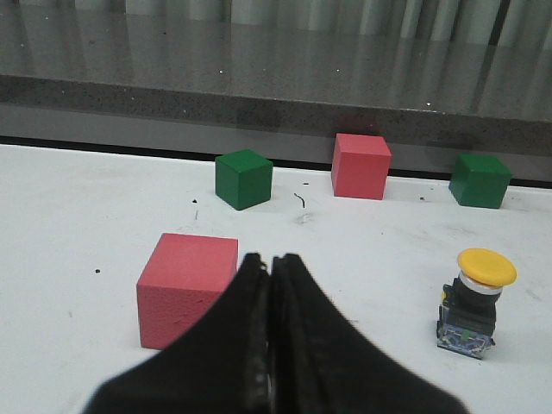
Is the point at x=486, y=194 more remote from the camera than the pink cube seen at x=188, y=290?
=> yes
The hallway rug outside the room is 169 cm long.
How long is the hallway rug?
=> The hallway rug is 169 cm long.
How far is the point at x=389, y=136 located from the point at x=398, y=327 in inches? Roughly is fine. Digits only.
=> 11
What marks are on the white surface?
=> Small dark specks and scuffs
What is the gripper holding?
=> Nothing visible
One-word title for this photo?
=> Blocks
Between the pink cube seen at x=188, y=290 and the point at x=486, y=194, what's the distance in inches? Roughly is fine. Digits only.
=> 16
